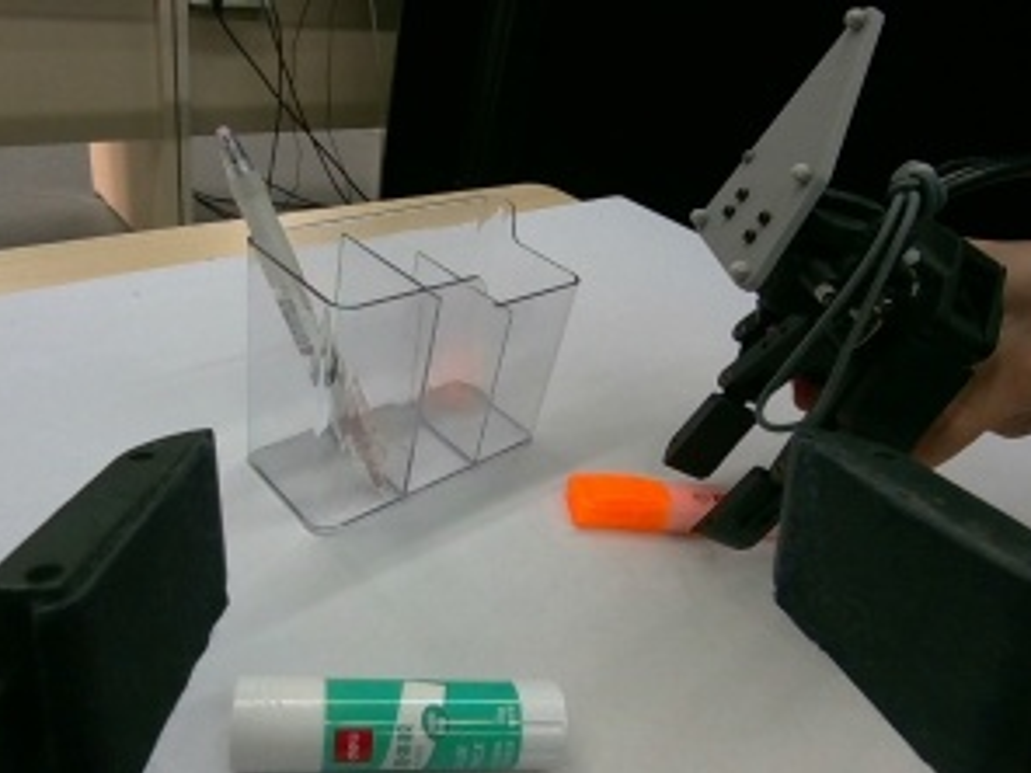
Determine the physical width of the glue stick. -> ~2.5cm
How long do you think the glue stick is? -> ~9.5cm
Identify the one closer to the camera: the glue stick or the organizer. -> The glue stick
What's the camera's distance to the pen? -> ~26.2cm
